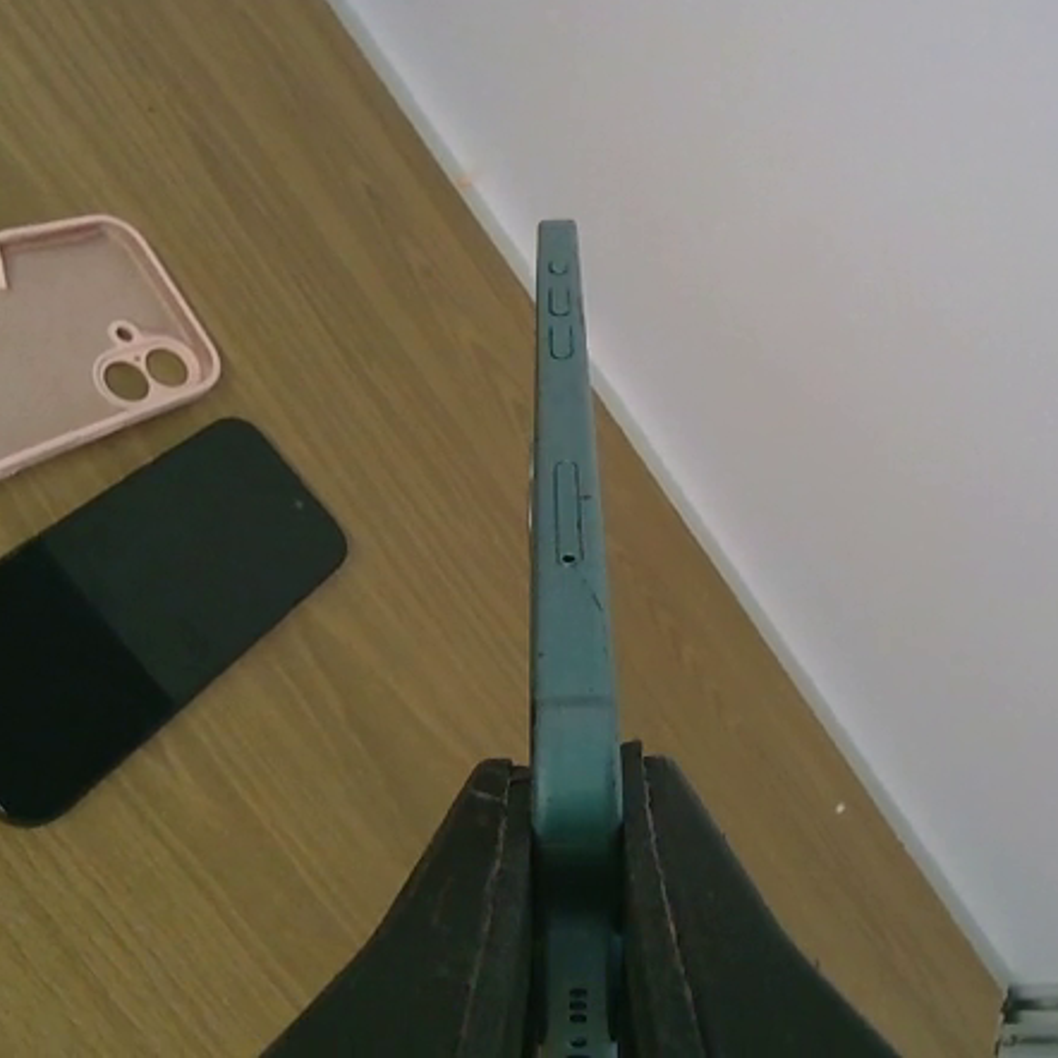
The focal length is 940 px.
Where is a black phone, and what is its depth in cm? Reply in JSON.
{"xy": [44, 669], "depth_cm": 27.9}
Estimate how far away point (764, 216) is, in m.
0.458
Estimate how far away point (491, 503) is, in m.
0.435
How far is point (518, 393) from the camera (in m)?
0.475
